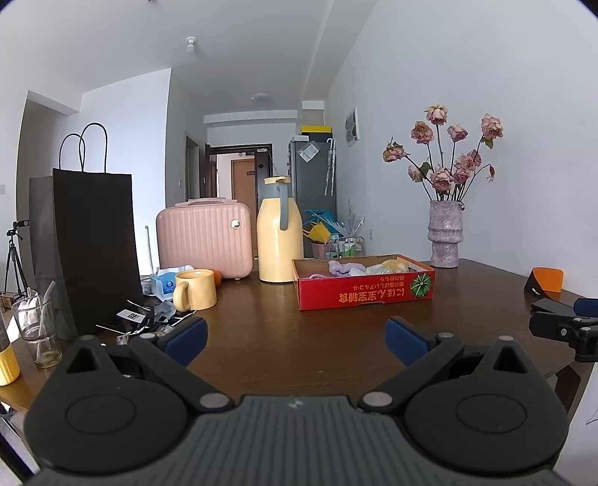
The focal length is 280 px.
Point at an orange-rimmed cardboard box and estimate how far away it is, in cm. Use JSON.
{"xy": [335, 292], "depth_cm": 58.5}
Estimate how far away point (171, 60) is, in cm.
232.5
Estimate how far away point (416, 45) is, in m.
1.154
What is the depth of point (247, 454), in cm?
4.2
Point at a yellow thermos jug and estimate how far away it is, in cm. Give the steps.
Pixel: (279, 217)
Endpoints: (256, 230), (302, 228)
Apparent span = √((302 − 256)² + (230 − 228)²) = 46 px
True span ≈ 13.3 cm
Distance from the camera = focal length × true span ÷ apparent span = 280 × 13.3 ÷ 46 = 81.0 cm
